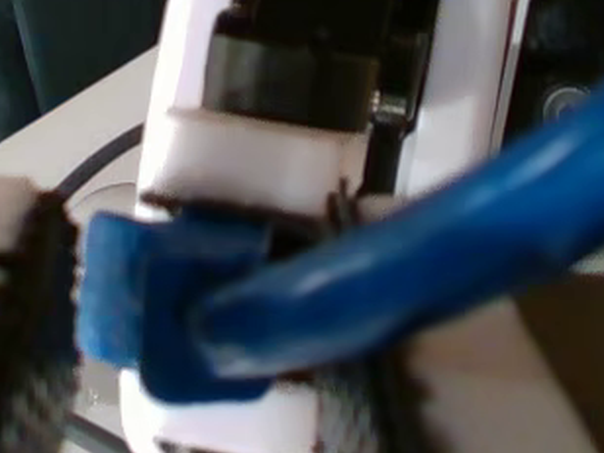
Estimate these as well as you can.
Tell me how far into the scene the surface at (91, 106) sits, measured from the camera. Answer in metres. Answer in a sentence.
The distance between the lens and the surface at (91, 106) is 1.57 m.
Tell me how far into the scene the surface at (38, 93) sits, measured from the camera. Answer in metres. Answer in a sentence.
The distance between the lens and the surface at (38, 93) is 2.70 m.
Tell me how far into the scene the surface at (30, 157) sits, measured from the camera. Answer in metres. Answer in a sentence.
The distance between the lens and the surface at (30, 157) is 1.56 m.
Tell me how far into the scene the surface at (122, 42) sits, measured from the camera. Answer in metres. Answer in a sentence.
The distance between the lens and the surface at (122, 42) is 2.68 m.
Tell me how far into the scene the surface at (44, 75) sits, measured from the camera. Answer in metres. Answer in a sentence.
The distance between the lens and the surface at (44, 75) is 2.58 m.
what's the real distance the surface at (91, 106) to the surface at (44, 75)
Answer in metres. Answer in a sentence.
In the real scene, the surface at (91, 106) and the surface at (44, 75) are separated by 1.07 m, point to point.
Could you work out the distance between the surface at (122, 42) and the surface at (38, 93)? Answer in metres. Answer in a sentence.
The vector from the surface at (122, 42) to the surface at (38, 93) has a length of 0.23 m.
